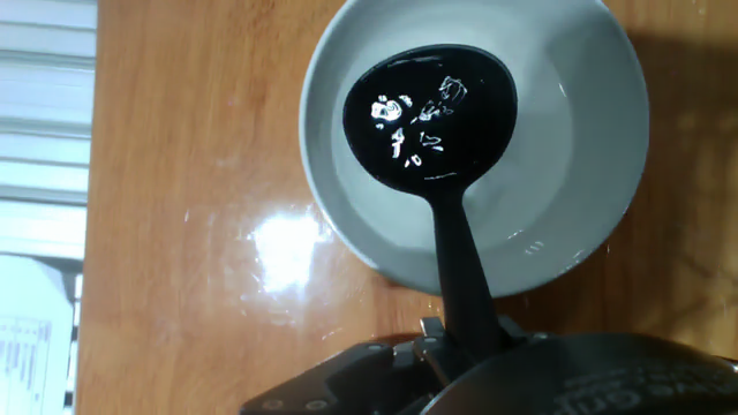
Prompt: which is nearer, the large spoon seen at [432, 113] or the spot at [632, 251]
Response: the large spoon seen at [432, 113]

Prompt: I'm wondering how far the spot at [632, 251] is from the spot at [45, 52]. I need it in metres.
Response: 0.44 metres

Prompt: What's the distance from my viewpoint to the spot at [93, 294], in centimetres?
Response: 38 centimetres

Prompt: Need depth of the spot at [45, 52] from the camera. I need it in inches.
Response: 15 inches

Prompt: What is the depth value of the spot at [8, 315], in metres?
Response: 0.39 metres

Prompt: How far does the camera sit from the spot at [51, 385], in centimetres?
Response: 39 centimetres

